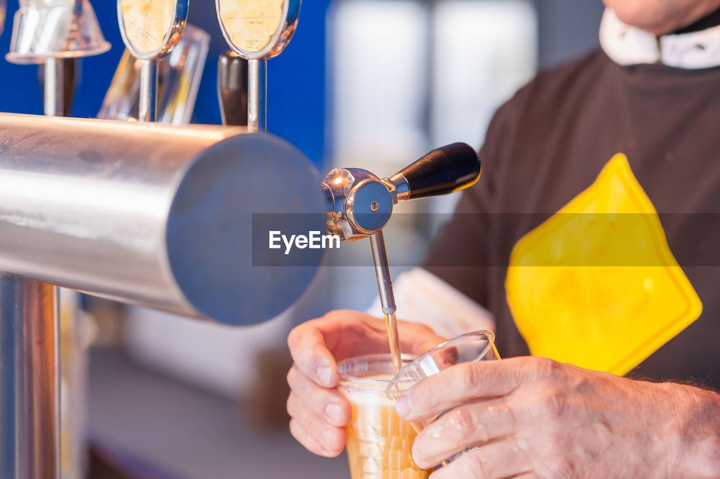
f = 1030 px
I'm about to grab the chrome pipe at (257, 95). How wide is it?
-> 1.5 centimetres
